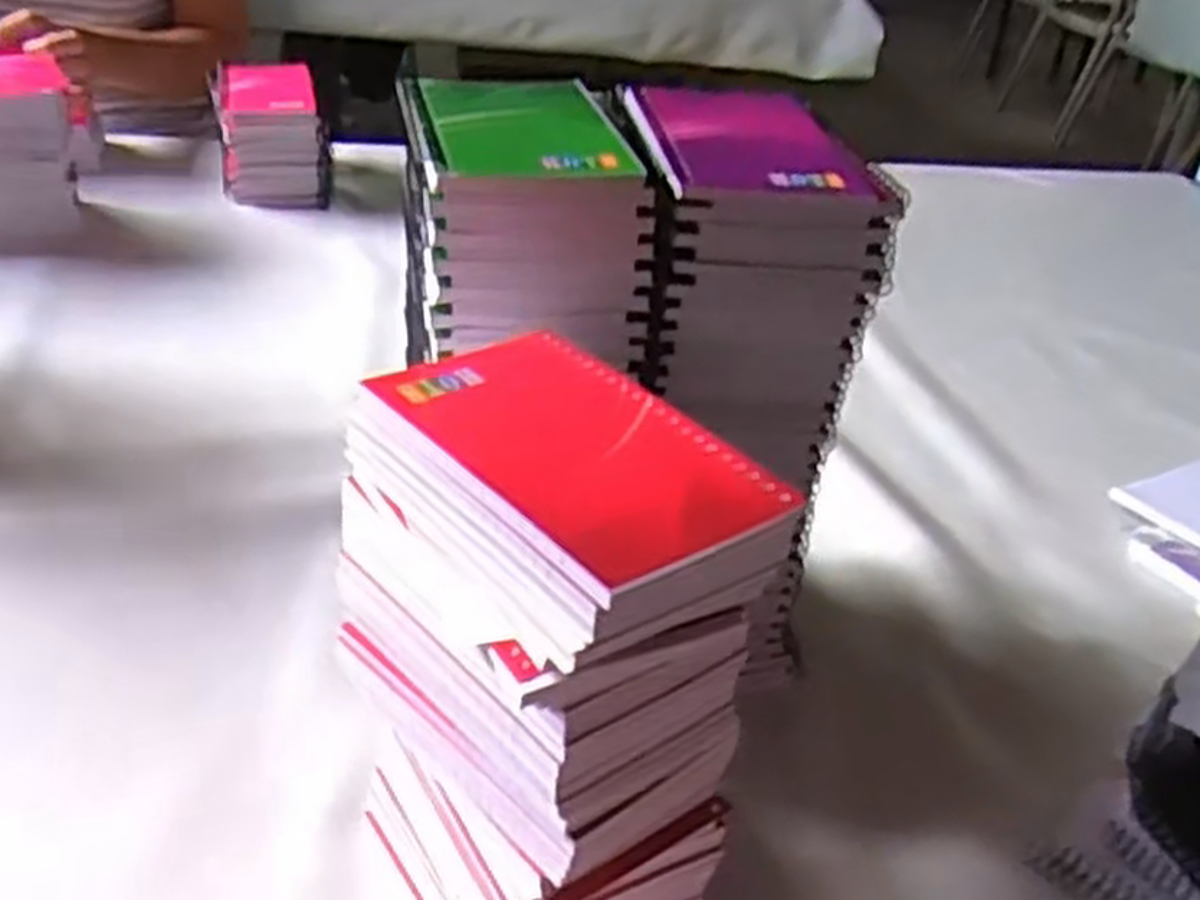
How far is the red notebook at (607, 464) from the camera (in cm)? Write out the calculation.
Opposite edges: (363, 383), (786, 551)
True size ≈ 14.5 cm
Size in pixels = √((786 − 363)² + (551 − 383)²) = 455 px
Focal length ≈ 1150 px
Depth = focal length × true size ÷ size in pixels = 1150 × 14.5 ÷ 455 = 36.6 cm
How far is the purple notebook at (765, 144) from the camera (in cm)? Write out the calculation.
Opposite edges: (622, 92), (879, 201)
True size ≈ 12.4 cm
Size in pixels = √((879 − 622)² + (201 − 92)²) = 279 px
Depth = focal length × true size ÷ size in pixels = 1150 × 12.4 ÷ 279 = 51.1 cm
